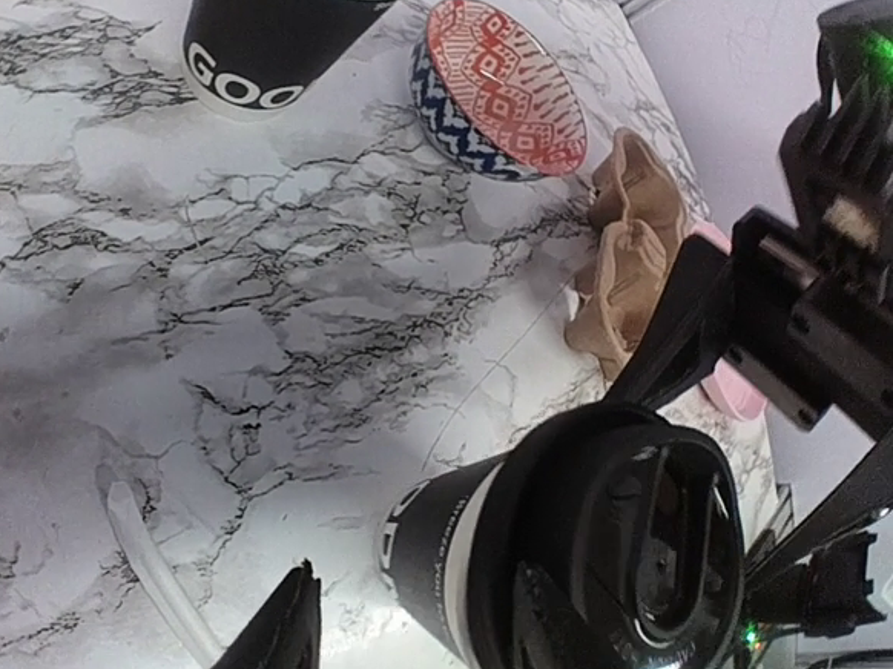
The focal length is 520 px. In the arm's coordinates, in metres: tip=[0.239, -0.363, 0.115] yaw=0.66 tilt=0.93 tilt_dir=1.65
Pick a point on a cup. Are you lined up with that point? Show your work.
Cup: pixel (276, 11)
Spot straight below the gripper: (250, 538)
Error right in the picture ≈ -0.031 m (measured parallel to the ground, though from here the point appears right of the landing spot)
Error up in the picture ≈ 0.170 m
Picture right, in the arm's axes = (cos(yaw), sin(yaw)) = (cos(0.66), sin(0.66)) = (0.790, 0.613)
Picture up, in the arm's axes = (-sin(yaw), cos(yaw)) = (-0.613, 0.790)
Move = error right × picture right + error up × picture up = -0.031 × (0.790, 0.613) + 0.170 × (-0.613, 0.790) = (-0.129, 0.115) m
Target = tip + move = (0.239, -0.363) + (-0.129, 0.115) = (0.110, -0.248) m
Length of the move = √((-0.129)² + 0.115²) = 0.173 m
Lined up (within 0.02 m)? 0.173 ≥ 0.02, so no
